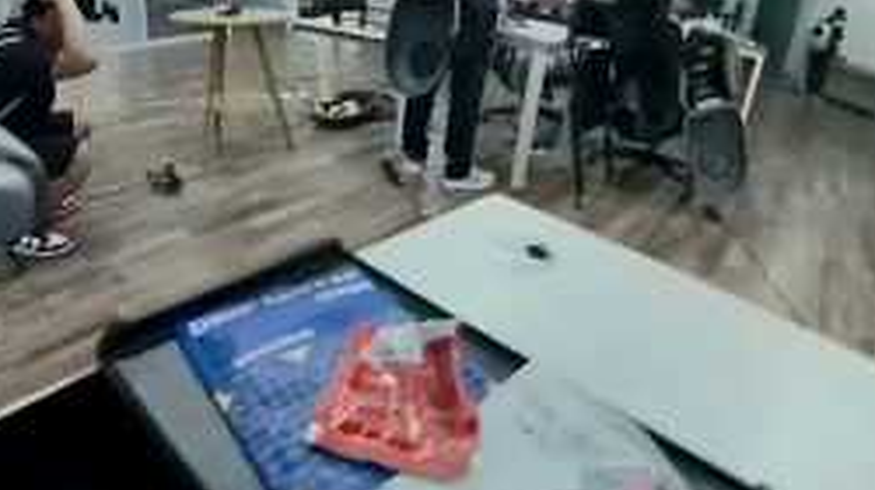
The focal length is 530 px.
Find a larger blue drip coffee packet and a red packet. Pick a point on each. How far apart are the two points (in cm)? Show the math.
Larger blue drip coffee packet: pixel (257, 362), depth: about 20.2 cm
Red packet: pixel (400, 397), depth: about 19.1 cm
Difference in the image plane: about 5.9 cm
Depth difference = 20.2 - 19.1 = 1.1 cm
Total distance = sqrt(difference in the image plane^2 + depth difference^2) = sqrt(5.9^2 + 1.1^2) = 6.0 cm
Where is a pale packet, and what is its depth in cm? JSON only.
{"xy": [575, 460], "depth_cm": 17.3}
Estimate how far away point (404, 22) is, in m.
2.022
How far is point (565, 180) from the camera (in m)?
2.677
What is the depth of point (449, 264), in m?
0.442
